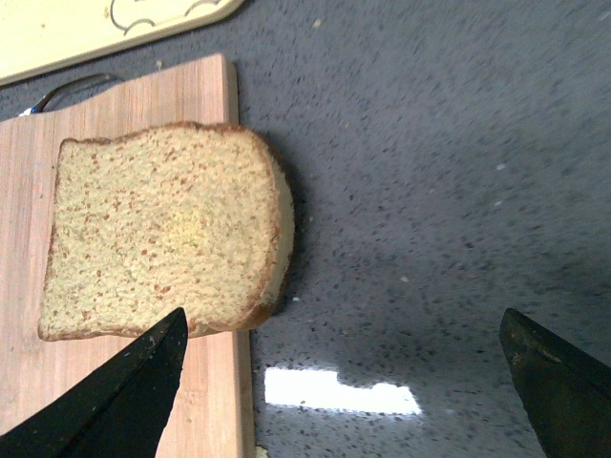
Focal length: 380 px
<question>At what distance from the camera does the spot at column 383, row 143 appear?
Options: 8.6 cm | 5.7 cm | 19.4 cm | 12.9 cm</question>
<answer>19.4 cm</answer>
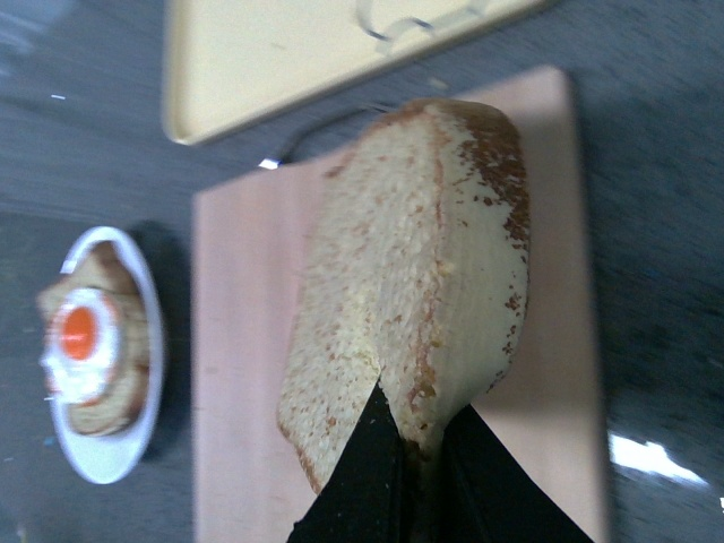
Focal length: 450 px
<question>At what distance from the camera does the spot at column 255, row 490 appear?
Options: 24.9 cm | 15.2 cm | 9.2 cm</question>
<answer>24.9 cm</answer>
